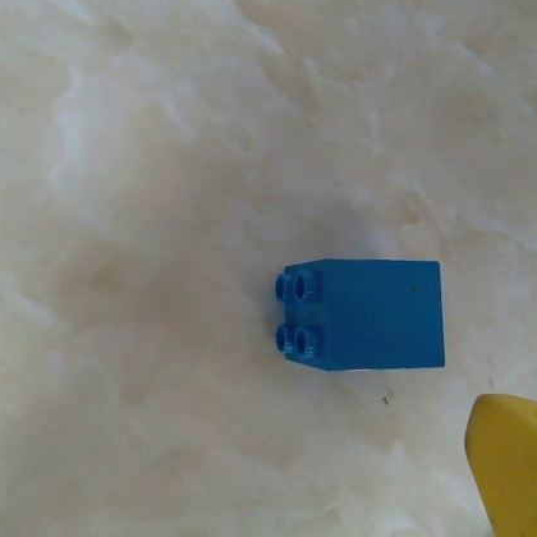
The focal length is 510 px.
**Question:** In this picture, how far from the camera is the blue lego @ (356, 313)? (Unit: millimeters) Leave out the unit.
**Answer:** 143

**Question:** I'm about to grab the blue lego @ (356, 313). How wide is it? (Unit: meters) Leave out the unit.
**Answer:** 0.030

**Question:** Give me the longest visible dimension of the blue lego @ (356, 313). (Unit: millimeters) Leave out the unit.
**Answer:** 47

